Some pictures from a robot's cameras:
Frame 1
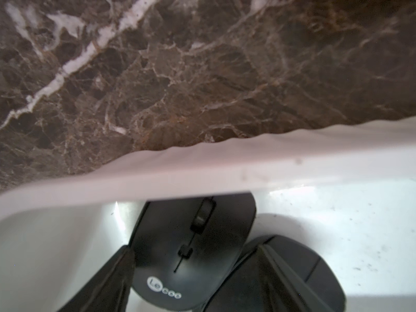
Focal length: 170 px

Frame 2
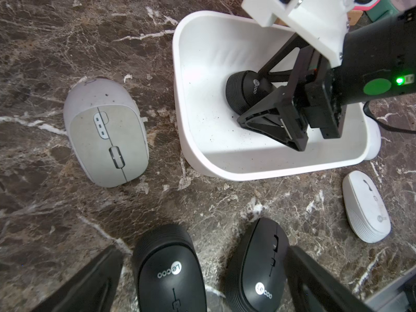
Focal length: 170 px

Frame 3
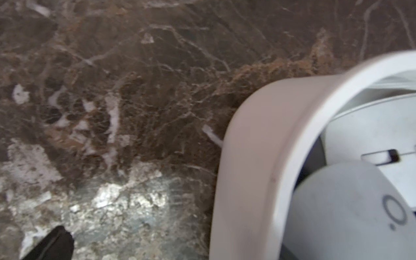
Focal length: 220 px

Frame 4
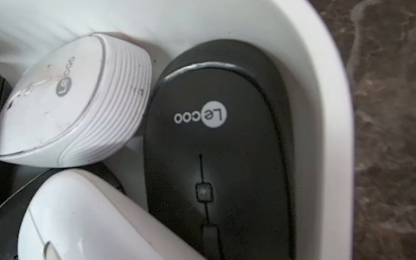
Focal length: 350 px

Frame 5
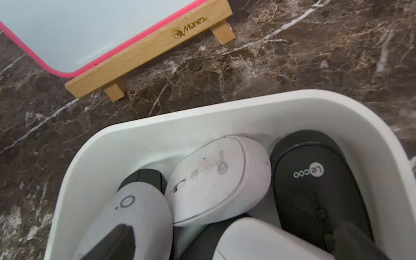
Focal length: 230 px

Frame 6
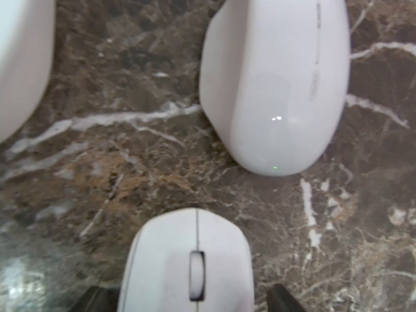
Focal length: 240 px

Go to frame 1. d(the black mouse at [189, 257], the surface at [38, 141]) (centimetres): 11
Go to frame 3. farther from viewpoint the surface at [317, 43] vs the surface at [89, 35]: surface at [317, 43]
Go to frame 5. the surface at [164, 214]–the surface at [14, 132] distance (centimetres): 34
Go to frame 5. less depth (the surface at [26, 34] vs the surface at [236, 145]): surface at [236, 145]
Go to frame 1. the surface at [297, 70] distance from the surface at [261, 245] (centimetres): 8
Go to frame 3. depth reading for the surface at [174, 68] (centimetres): 12
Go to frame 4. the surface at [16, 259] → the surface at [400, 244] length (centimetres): 14
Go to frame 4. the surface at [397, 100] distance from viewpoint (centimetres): 15
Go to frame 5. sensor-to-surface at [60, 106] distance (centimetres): 35
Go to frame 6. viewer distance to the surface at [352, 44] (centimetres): 16
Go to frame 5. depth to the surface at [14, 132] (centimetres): 38
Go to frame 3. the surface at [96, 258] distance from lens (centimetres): 12
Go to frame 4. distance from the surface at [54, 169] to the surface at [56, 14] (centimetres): 7
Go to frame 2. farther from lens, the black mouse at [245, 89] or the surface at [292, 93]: black mouse at [245, 89]
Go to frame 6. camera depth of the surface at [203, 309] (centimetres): 9
